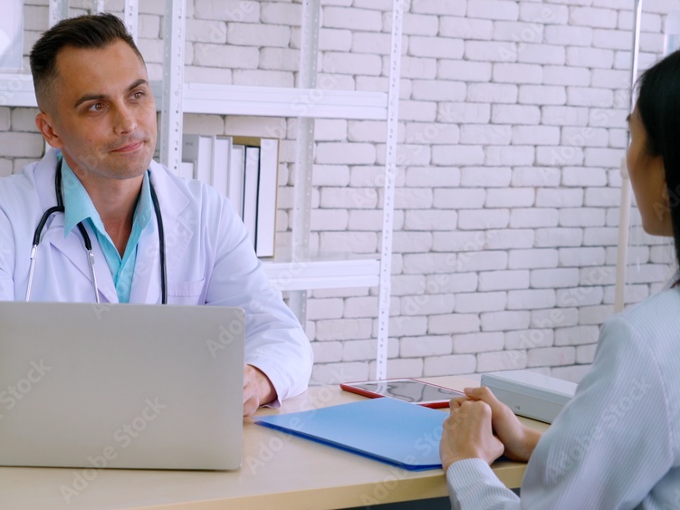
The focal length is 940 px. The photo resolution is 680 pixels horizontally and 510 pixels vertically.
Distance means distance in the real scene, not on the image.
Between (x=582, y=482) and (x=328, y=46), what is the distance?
8.38 ft

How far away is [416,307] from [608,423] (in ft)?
8.82

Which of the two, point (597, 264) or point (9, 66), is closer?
point (9, 66)

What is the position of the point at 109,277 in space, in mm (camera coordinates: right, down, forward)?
(-464, 46, 1889)

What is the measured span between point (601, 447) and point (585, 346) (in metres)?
3.20

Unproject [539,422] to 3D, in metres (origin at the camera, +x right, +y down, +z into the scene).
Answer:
(0.35, 0.29, 1.63)

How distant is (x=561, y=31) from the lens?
3883mm

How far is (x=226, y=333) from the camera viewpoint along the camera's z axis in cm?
124

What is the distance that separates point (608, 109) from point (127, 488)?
3.27m

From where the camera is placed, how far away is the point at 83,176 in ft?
6.37

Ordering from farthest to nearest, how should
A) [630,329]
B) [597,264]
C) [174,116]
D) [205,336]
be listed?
[597,264] → [174,116] → [205,336] → [630,329]

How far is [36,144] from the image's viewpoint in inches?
116

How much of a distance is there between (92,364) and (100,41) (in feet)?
3.05

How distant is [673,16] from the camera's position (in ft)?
11.7

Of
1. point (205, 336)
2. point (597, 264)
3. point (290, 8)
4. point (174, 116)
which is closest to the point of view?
point (205, 336)

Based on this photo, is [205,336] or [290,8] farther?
[290,8]

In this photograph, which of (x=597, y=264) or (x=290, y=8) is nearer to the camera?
(x=290, y=8)

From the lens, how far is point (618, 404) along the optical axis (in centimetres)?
102

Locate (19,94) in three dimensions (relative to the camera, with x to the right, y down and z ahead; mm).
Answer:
(-853, -427, 2500)

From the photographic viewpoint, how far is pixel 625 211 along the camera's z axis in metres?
3.69

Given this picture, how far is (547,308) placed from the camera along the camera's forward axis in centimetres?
401

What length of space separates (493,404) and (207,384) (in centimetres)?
46

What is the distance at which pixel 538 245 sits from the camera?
3.95m
